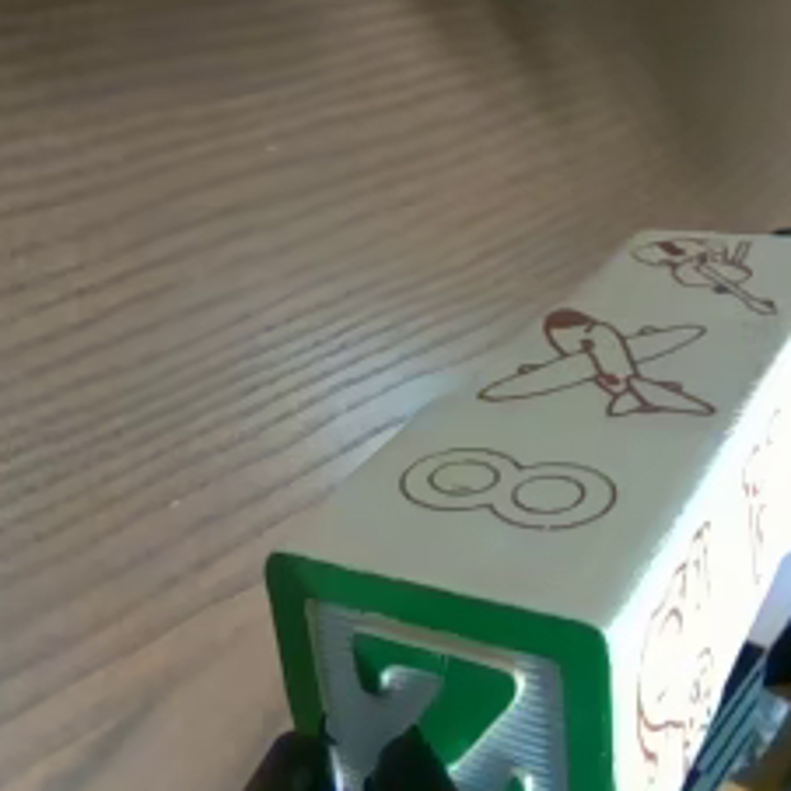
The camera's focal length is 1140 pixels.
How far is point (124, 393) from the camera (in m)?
0.200
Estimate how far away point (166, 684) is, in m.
0.228
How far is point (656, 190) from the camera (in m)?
0.368
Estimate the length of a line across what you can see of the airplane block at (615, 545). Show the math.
Real size ≈ 4.0 cm
Opposite edges: (391, 443), (754, 609)
Apparent size = sqrt((754 - 391)^2 + (609 - 443)^2) = 399 px
